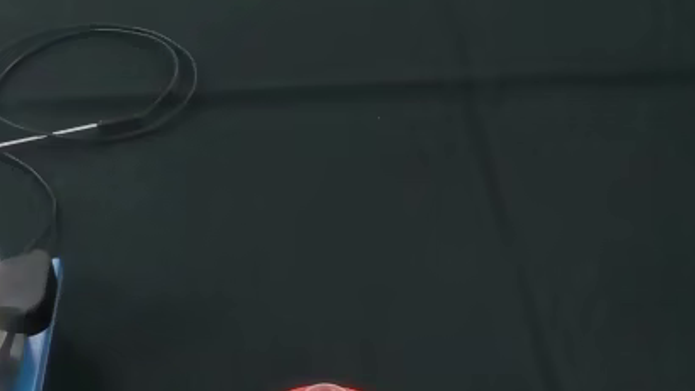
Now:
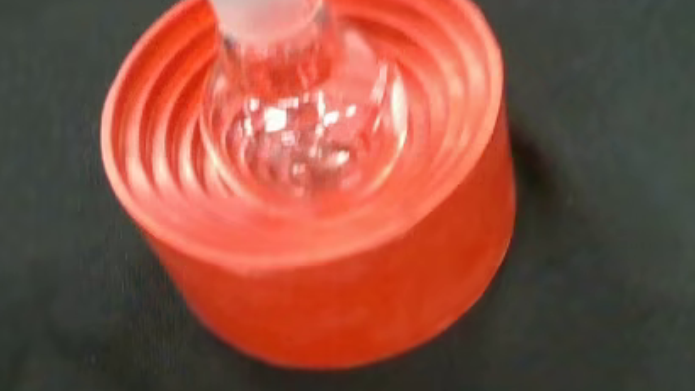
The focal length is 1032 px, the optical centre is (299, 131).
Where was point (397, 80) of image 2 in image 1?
out of view
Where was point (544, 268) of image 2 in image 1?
out of view
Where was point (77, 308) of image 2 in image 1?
out of view
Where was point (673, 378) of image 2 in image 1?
out of view
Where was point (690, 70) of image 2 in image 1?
out of view
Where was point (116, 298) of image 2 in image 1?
out of view
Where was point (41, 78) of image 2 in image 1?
out of view
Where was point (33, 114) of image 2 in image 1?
out of view
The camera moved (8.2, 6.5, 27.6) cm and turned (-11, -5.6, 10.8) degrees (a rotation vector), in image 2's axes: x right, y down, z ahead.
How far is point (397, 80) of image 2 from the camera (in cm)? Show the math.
Same point in image 1: out of view, so can't triangulate
Depth by eye ≈ 24.0 cm
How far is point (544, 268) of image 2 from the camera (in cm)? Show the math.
Same point in image 1: out of view, so can't triangulate
Depth by eye ≈ 25.3 cm
